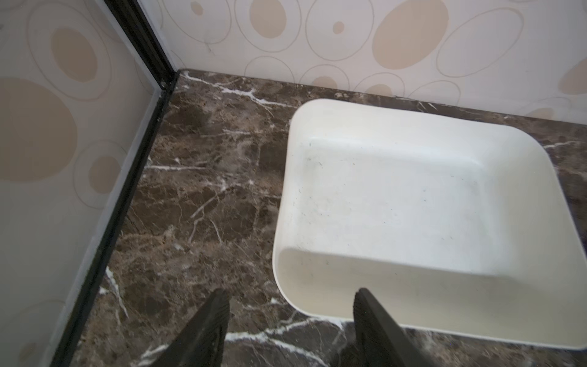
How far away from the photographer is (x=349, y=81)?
407mm

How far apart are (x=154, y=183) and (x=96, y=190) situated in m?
0.093

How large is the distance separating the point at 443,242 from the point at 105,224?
53.7 cm

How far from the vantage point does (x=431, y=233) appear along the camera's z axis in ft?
1.040

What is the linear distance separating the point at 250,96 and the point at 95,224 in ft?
1.058

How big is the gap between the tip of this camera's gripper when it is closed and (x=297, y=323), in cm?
21.0

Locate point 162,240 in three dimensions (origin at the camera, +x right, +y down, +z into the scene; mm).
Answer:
(-183, 76, 291)

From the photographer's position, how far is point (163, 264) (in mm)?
281

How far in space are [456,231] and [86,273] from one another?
0.572 meters

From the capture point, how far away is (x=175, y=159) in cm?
33.4

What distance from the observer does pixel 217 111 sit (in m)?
0.371

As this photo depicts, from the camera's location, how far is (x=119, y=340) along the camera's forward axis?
0.250 metres

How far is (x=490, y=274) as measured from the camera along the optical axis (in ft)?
0.988

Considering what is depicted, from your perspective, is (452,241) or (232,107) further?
(232,107)

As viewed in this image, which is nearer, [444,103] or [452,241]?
[452,241]

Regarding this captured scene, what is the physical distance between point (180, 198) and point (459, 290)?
423mm

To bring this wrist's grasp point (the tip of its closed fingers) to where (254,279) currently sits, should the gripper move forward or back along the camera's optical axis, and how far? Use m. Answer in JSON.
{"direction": "forward", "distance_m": 0.188}

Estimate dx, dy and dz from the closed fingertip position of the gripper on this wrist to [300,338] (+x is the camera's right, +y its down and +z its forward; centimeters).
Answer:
(1.3, 13.3, 16.7)

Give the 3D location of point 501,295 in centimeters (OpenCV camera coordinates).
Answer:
(29.8, 14.8, 29.1)

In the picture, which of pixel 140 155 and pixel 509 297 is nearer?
pixel 509 297

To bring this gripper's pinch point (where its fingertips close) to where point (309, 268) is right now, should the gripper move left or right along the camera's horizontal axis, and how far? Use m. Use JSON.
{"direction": "right", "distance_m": 0.026}

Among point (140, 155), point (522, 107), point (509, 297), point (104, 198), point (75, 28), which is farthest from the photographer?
point (522, 107)

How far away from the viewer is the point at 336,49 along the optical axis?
0.356 metres

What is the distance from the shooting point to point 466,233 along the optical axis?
0.321 meters

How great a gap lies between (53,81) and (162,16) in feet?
0.599

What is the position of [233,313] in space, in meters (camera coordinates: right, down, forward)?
(-0.076, 0.157, 0.267)

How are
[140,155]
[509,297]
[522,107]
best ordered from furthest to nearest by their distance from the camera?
[522,107]
[140,155]
[509,297]
